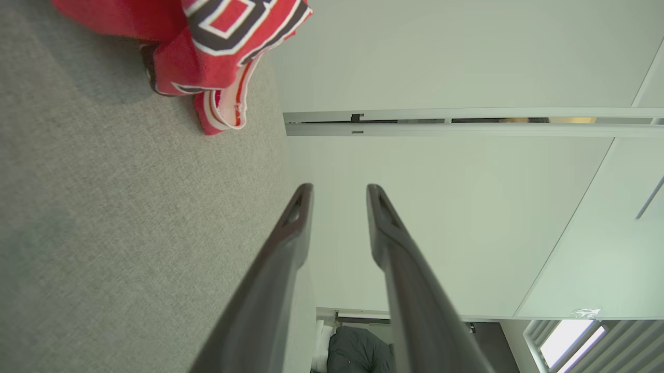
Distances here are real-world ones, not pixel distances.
[INFO] est. distance point 204,41 to point 98,199: 3.9 inches
[INFO] point 204,41/point 98,199 farther from lens: point 98,199
[INFO] point 67,305 range from camera: 4.5 inches
[INFO] depth of point 525,44: 22.2 inches
[INFO] point 349,121 vs point 68,238 closest: point 68,238
